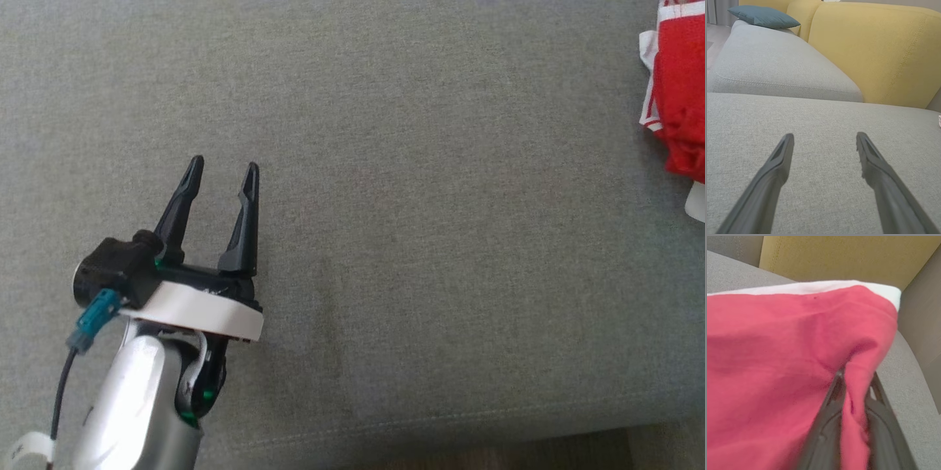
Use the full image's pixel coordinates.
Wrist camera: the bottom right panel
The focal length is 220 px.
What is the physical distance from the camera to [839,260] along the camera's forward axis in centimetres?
40.6

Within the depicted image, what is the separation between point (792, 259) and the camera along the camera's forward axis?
16.19 inches

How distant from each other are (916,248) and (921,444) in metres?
0.35

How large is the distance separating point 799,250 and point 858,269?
114 millimetres

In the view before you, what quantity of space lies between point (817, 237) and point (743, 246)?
0.18 metres

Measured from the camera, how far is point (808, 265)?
41.4 centimetres

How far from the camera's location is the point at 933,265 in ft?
1.40

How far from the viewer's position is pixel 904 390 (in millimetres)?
289

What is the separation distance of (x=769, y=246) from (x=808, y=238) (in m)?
0.10

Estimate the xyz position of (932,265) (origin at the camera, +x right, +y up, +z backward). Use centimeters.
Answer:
(22.6, 18.5, -43.0)

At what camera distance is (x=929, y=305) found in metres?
0.42

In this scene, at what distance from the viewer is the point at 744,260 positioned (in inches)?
18.93

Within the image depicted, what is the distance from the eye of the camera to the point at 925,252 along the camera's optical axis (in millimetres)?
400

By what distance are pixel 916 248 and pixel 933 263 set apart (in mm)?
64

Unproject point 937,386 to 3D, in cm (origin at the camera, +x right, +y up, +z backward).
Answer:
(26.3, -7.8, -47.1)

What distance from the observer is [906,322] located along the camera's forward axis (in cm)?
47.8

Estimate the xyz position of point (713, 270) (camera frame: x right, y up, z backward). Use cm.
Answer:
(-13.5, 10.1, -28.4)
